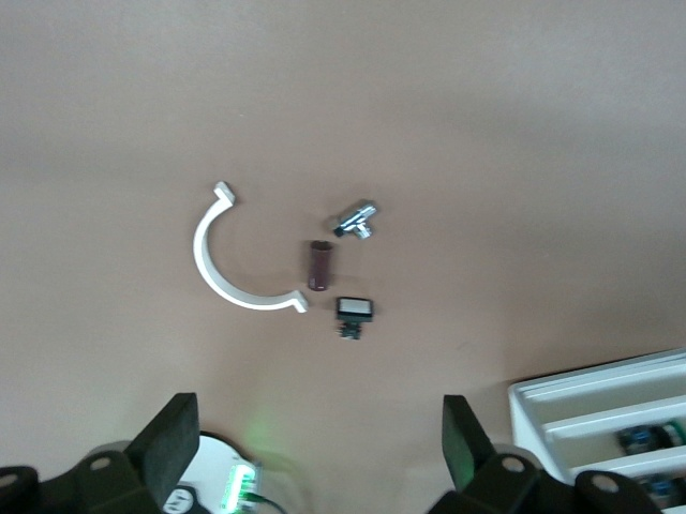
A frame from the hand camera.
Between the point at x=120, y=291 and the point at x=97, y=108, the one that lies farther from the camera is the point at x=120, y=291.
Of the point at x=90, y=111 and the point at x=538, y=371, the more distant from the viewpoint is the point at x=538, y=371.
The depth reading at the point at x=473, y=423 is 5.1 inches.
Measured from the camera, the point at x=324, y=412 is 26.8 inches away.
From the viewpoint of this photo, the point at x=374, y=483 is 30.0 inches away.
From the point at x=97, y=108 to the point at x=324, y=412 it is 21.0 inches.
